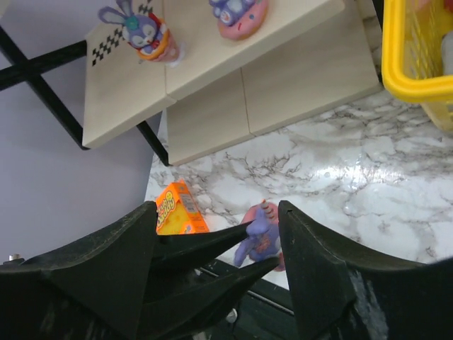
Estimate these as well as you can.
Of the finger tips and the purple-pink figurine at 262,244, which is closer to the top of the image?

The finger tips

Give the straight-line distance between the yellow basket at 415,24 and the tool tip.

About 0.238 m

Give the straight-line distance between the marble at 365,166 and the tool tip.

About 0.352 m

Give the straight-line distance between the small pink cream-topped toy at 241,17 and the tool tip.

About 0.222 m

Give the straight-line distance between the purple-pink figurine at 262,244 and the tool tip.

About 0.075 m

